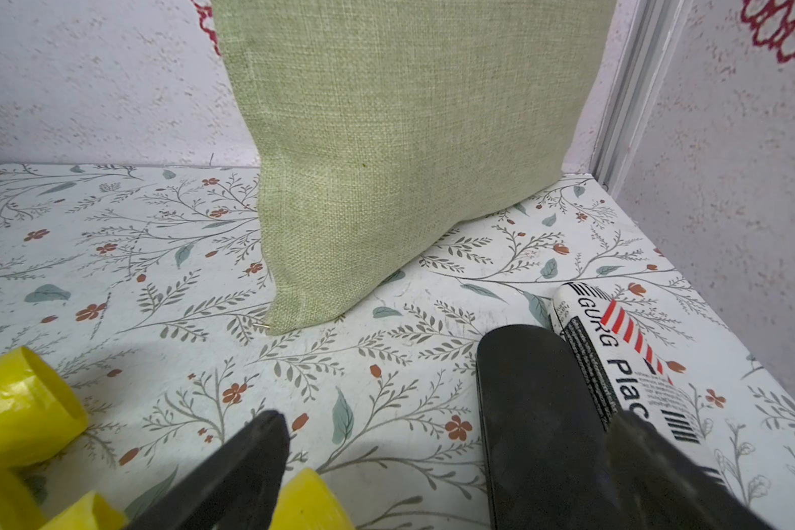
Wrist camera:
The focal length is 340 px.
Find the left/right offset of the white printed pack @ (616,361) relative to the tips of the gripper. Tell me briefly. 4.0 inches right, roughly.
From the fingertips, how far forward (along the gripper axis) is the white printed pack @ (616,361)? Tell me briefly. It's 3.6 inches.
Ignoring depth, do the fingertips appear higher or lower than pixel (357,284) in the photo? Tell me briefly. In the photo, the fingertips appear lower than pixel (357,284).
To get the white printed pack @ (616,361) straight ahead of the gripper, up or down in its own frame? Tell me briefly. Move the gripper down.
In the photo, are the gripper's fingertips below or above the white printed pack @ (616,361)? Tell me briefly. The gripper's fingertips appear below the white printed pack @ (616,361) in the photo.
